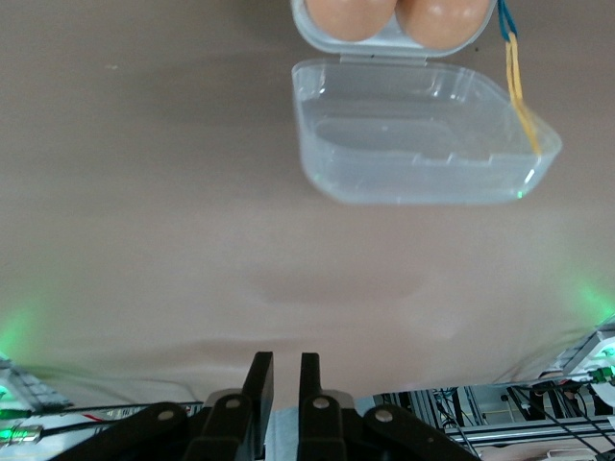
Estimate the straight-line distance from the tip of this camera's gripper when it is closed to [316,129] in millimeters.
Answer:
143

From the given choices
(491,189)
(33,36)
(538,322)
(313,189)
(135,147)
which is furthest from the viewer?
(538,322)

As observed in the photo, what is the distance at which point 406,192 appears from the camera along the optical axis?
6.63 inches

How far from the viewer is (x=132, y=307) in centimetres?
41.7

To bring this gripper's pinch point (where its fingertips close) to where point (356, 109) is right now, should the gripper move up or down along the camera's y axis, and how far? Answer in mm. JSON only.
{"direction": "up", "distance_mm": 142}

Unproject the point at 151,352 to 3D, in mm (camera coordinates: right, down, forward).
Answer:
(-216, 161, 503)

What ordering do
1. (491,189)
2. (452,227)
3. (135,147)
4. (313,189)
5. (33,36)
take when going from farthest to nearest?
1. (452,227)
2. (313,189)
3. (135,147)
4. (33,36)
5. (491,189)

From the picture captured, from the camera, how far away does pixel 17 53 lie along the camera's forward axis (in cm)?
21.3

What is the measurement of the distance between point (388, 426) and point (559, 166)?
30.9cm

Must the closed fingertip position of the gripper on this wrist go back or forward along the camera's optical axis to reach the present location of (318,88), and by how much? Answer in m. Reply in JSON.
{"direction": "forward", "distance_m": 0.067}

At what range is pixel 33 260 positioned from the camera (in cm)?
34.4

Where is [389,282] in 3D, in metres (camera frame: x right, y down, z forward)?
(0.091, 0.056, 0.430)

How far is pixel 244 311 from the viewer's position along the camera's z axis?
446 millimetres

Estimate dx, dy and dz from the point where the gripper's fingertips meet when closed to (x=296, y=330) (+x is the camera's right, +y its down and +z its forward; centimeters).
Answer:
(-0.8, 6.6, 33.2)

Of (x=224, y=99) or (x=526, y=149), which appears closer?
(x=526, y=149)

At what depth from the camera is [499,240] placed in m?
0.39

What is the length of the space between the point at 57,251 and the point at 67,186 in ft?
0.28

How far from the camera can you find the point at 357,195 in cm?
16.5

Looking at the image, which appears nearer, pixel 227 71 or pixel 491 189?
pixel 491 189

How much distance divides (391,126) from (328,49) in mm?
64

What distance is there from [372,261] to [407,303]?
10.9 cm

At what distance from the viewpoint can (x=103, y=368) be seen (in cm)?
52.5

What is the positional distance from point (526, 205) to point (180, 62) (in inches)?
12.61

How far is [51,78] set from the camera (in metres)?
0.23

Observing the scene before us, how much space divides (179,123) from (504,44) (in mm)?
219

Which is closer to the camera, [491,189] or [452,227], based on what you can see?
[491,189]

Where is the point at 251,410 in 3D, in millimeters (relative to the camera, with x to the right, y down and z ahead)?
(-19, 56, 118)
